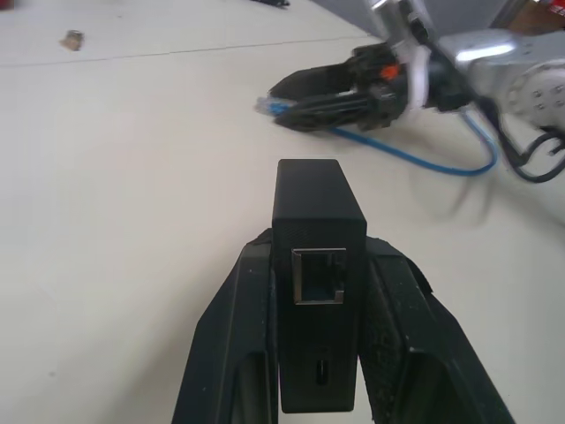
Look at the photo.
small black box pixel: (318,257)
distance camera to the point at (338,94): 11 inches.
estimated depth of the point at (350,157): 12 inches.
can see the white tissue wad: False.
